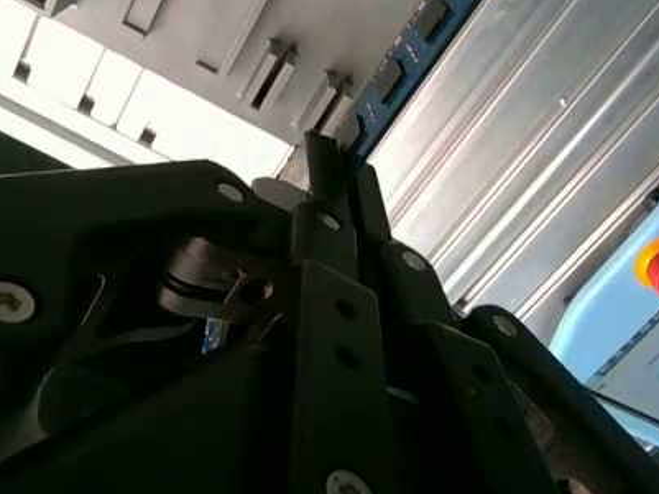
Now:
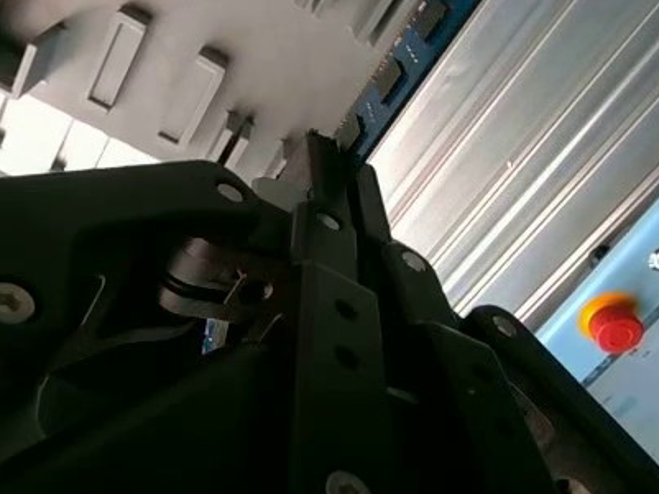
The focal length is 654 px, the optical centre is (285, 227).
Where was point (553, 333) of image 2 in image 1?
[607, 281]
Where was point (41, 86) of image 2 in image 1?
[72, 10]
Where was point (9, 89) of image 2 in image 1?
[40, 5]
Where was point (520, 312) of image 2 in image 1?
[568, 262]
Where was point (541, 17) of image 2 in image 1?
out of view
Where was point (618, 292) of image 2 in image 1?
out of view
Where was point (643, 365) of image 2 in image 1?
out of view
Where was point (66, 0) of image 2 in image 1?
out of view
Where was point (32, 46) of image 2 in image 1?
out of view
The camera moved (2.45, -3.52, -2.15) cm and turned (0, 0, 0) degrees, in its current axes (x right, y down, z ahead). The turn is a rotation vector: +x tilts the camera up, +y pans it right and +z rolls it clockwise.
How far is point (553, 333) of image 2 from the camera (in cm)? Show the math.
In image 1: (607, 281)
Lens distortion: small
With the camera's turn undone = (607, 281) rotated by (0, 0, 0) degrees = (607, 281)
Parallax in x = 607 − 553 = 54 px
Pixels from centre = 607 − 285 = 322 px
Depth = (focal length × move right − pixels from centre × move ahead) ÷ parallax = (654 × 2.45 − 322 × (-2.15)) ÷ 54 = (1602.3 − (-692.3)) ÷ 54 = 2294.6 ÷ 54 = 42.5 cm
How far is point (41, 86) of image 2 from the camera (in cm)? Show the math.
In image 1: (72, 10)
Lens distortion: small
With the camera's turn undone = (72, 10) rotated by (0, 0, 0) degrees = (72, 10)
Parallax in y = 10 − 86 = -76 px
Pixels from centre = 10 − 227 = -217 px
Depth = (focal length × move down − pixels from centre × move ahead) ÷ parallax = (654 × (-3.52) − (-217) × (-2.15)) ÷ (-76) = (-2302.08 − 466.55) ÷ (-76) = -2768.63 ÷ (-76) = 36.4 cm
